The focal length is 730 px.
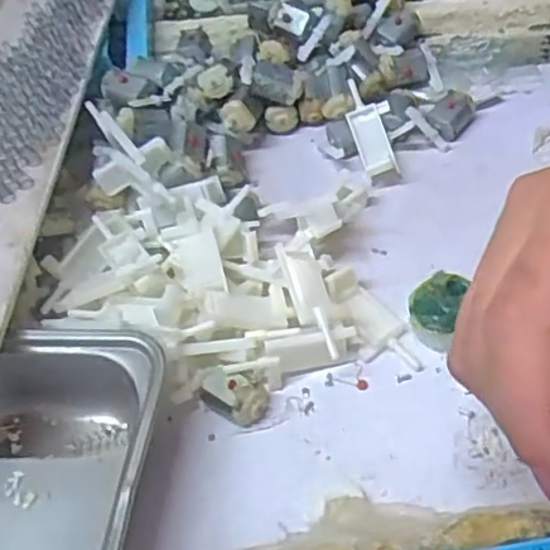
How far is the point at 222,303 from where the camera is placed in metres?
0.34

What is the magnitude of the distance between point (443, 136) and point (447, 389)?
15.3cm

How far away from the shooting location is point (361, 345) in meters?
0.34

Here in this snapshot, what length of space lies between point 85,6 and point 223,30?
8.5 cm

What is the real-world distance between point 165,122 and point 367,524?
240 millimetres

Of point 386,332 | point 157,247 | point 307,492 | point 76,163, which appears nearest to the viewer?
point 307,492

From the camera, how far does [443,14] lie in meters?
0.45

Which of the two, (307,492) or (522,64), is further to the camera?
(522,64)

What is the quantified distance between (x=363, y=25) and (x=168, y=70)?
0.407 ft

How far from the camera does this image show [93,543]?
1.005 feet

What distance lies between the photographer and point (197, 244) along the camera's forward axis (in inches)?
13.67

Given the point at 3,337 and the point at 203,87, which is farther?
the point at 203,87

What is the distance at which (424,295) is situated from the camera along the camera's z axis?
13.01 inches

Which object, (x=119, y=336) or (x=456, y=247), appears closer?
(x=119, y=336)

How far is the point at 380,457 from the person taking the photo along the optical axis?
1.007 feet

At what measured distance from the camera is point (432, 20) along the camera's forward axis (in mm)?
442

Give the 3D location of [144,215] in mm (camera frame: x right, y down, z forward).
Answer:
(-65, -30, 374)

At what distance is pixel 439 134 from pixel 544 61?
0.10 meters

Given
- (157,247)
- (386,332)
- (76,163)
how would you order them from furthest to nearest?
(76,163) > (157,247) > (386,332)

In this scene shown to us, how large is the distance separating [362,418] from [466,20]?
264 mm

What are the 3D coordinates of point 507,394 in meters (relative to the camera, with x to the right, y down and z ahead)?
(0.056, 0.028, 0.172)

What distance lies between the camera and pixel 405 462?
0.30 meters

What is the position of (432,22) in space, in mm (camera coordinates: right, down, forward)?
(97, -156, 442)
